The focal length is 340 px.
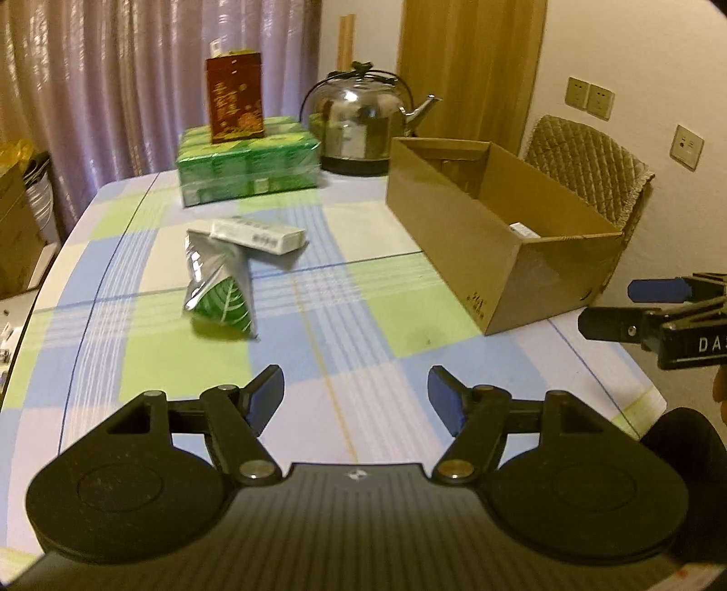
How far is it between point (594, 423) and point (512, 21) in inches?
43.50

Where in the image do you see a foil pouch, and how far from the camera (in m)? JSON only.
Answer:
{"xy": [218, 291], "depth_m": 0.346}

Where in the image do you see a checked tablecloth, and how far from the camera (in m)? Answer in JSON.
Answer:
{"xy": [346, 318], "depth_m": 0.387}

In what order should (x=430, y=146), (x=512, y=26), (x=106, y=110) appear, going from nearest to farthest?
(x=430, y=146)
(x=512, y=26)
(x=106, y=110)

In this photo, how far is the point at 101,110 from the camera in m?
1.01

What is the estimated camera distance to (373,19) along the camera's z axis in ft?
2.49

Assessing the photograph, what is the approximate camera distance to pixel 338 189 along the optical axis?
645 millimetres

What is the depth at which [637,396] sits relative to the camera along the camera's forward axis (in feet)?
0.99

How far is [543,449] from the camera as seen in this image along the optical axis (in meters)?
0.06

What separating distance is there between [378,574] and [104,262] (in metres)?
0.57

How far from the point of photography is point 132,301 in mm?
375

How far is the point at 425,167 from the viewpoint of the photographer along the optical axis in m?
0.44

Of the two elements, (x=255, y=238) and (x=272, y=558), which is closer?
(x=272, y=558)

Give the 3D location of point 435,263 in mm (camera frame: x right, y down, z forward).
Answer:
(109, -37, 469)

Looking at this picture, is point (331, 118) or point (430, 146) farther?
point (331, 118)

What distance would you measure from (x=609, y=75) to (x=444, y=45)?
1.565 ft

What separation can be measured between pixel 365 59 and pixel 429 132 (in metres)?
0.32

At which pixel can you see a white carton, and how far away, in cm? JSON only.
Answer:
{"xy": [259, 234], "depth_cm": 42.8}

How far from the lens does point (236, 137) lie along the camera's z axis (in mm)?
569

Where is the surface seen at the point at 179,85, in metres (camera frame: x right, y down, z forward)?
(-0.787, -0.901, 1.149)
